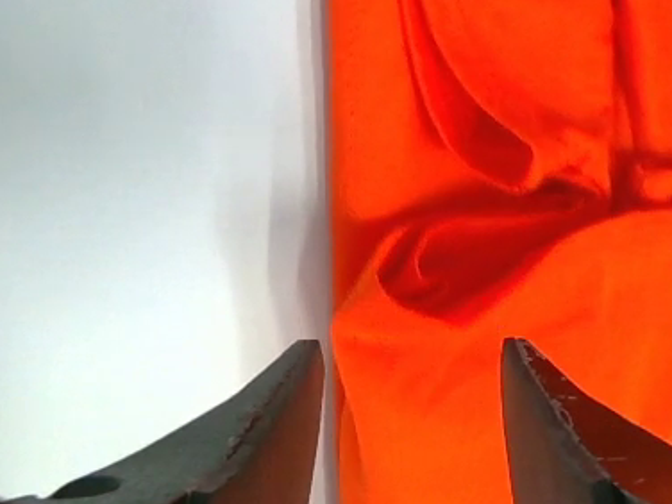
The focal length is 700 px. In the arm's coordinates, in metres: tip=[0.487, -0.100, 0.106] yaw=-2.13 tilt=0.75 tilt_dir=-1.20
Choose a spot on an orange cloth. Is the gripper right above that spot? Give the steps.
Orange cloth: at (560, 13)
Going straight down, the gripper lands at: (276, 247)
Error right in the image: about 0.092 m
Error up in the image: about 0.071 m
Image right, in the arm's axes = (cos(yaw), sin(yaw)) = (cos(-2.13), sin(-2.13)) = (-0.531, -0.848)
Image up, in the arm's axes = (-sin(yaw), cos(yaw)) = (0.848, -0.531)
Move = error right * image right + error up * image up = 0.092 * (-0.531, -0.848) + 0.071 * (0.848, -0.531) = (0.011, -0.116) m
New position = tip + move = (0.487, -0.100) + (0.011, -0.116) = (0.498, -0.216) m
Length of the move = sqrt(0.011^2 + (-0.116)^2) = 0.117 m
Lined up (within 0.02 m)? 0.117 >= 0.02, so no
